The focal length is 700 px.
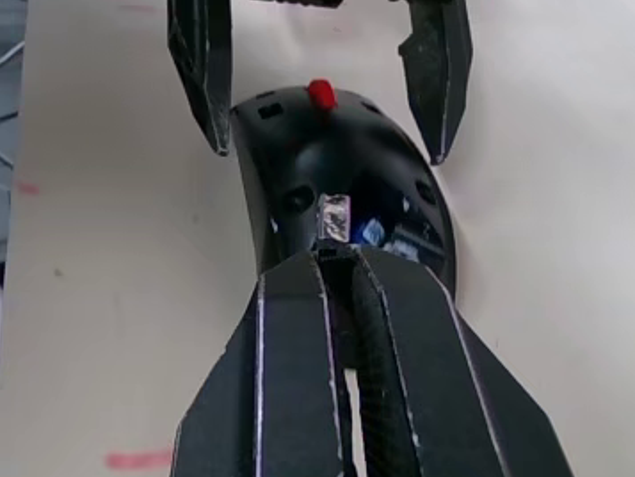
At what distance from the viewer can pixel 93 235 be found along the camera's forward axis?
21.6cm

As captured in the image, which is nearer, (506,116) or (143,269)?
(143,269)

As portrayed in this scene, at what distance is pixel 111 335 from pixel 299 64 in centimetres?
14.3

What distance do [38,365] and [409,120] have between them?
16.4 centimetres

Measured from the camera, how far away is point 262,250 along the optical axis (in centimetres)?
21.0

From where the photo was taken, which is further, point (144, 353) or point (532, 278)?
point (532, 278)

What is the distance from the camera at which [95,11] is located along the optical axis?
29.0 centimetres

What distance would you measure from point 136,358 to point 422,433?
14.3cm

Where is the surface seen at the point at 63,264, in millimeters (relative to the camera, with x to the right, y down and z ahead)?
(-77, 8, 207)

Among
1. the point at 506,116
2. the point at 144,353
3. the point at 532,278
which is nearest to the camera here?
the point at 144,353

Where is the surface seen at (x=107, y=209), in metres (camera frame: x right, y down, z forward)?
(-0.068, -0.009, 0.224)

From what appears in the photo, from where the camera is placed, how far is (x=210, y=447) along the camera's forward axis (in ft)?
0.21

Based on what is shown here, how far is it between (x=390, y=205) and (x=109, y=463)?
10.3cm

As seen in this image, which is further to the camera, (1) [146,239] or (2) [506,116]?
(2) [506,116]

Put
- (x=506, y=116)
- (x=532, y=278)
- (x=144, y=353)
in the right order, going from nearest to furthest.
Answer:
(x=144, y=353), (x=532, y=278), (x=506, y=116)

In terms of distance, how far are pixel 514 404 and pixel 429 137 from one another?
0.592ft

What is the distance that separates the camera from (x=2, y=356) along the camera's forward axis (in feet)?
0.60

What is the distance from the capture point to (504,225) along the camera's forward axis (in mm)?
251

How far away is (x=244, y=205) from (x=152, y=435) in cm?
8.6

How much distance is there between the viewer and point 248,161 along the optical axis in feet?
0.73

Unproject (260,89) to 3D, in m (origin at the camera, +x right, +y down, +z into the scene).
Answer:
(-0.022, -0.058, 0.271)

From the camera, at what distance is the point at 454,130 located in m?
0.24

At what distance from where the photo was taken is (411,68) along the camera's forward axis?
0.822ft
